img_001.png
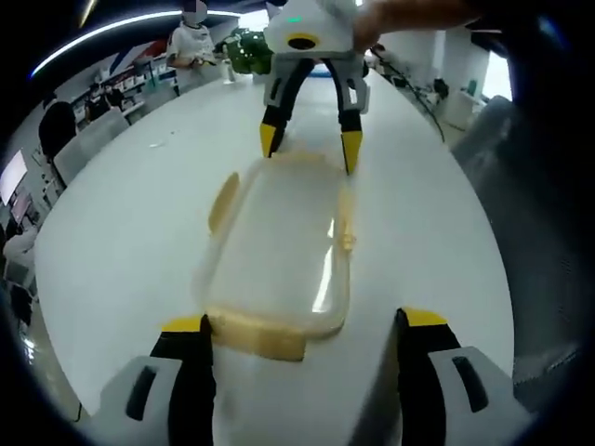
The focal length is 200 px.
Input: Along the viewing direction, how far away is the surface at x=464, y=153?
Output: Roughly 9.9 inches from the viewpoint.
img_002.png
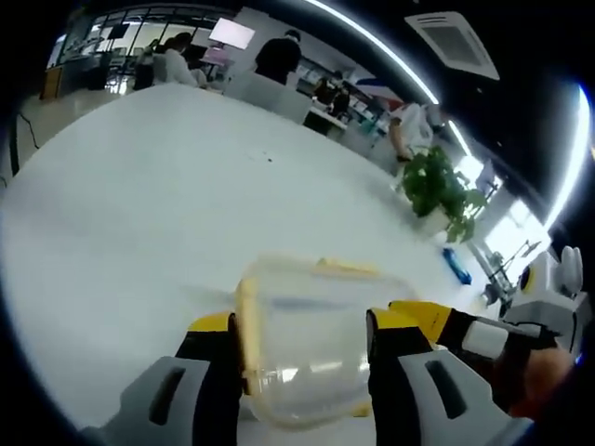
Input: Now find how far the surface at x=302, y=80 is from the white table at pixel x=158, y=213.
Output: The distance is about 175.3 inches.
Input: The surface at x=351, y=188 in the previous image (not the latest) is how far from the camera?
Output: The surface at x=351, y=188 in the previous image (not the latest) sits about 7.9 inches away.
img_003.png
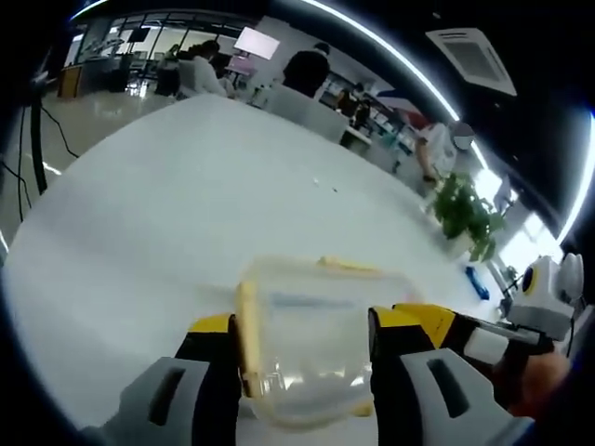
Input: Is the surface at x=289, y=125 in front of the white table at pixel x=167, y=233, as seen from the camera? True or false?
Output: false
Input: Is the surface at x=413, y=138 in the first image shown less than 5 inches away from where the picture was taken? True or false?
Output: false
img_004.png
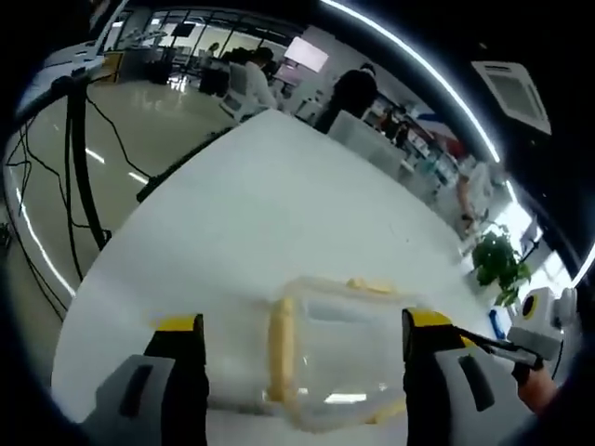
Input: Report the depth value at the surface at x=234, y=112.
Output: Depth: 61.7 inches.
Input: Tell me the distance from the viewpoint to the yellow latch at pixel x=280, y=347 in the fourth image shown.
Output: Maybe 5.6 inches.
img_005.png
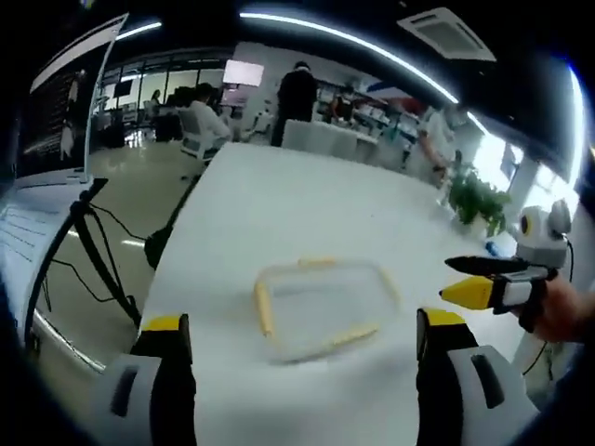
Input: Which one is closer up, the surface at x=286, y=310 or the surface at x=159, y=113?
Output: The surface at x=286, y=310 is nearer.
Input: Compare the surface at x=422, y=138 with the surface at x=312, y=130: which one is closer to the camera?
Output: Pretty sure it's the surface at x=312, y=130.
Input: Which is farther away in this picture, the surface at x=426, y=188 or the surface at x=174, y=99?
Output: It would be the surface at x=174, y=99.
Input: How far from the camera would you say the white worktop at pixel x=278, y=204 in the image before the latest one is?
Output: I'd estimate 12.0 inches.
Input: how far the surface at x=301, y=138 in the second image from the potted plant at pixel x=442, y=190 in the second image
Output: That's roughly 20.9 inches.
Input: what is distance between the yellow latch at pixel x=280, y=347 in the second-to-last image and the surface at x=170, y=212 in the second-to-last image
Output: Roughly 7.3 inches.
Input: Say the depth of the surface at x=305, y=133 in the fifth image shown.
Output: Maybe 39.2 inches.
